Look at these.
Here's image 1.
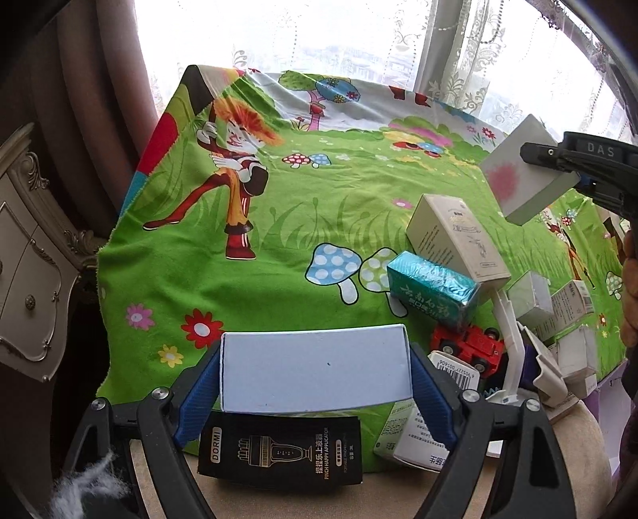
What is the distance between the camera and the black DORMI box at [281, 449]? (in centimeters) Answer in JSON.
{"value_cm": 9.8}

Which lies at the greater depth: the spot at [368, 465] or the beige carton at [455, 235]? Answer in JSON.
{"value": "beige carton at [455, 235]"}

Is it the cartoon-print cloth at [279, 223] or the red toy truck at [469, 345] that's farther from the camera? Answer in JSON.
{"value": "cartoon-print cloth"}

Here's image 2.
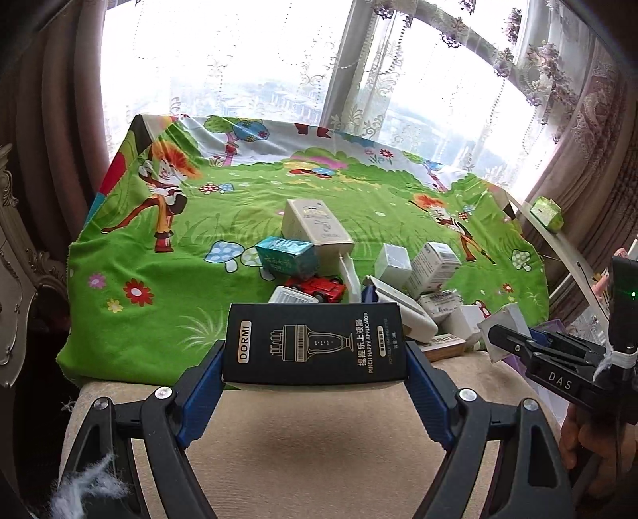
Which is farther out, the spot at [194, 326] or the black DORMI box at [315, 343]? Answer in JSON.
{"value": "spot at [194, 326]"}

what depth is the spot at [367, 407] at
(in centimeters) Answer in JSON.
{"value_cm": 14.6}

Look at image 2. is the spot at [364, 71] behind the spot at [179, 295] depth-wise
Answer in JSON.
{"value": true}

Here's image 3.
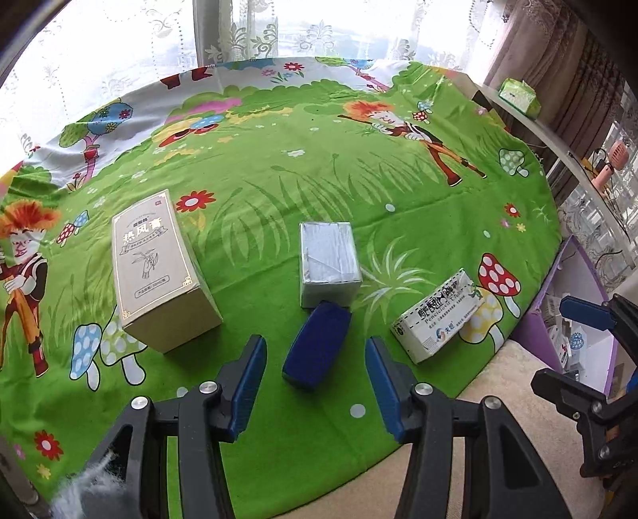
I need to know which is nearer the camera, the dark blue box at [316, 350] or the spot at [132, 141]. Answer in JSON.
{"value": "dark blue box at [316, 350]"}

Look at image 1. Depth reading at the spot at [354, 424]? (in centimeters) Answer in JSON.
{"value_cm": 10.7}

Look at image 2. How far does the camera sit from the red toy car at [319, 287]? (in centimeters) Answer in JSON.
{"value_cm": 23.1}

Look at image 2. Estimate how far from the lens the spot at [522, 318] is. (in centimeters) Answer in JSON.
{"value_cm": 17.6}

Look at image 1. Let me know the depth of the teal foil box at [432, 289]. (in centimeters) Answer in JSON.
{"value_cm": 14.8}

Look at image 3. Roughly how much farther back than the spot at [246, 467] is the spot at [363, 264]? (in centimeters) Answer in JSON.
{"value_cm": 7.6}

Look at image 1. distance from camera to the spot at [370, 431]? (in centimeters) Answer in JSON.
{"value_cm": 13.8}

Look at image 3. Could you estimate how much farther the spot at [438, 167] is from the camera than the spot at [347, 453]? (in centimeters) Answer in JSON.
{"value_cm": 15.5}

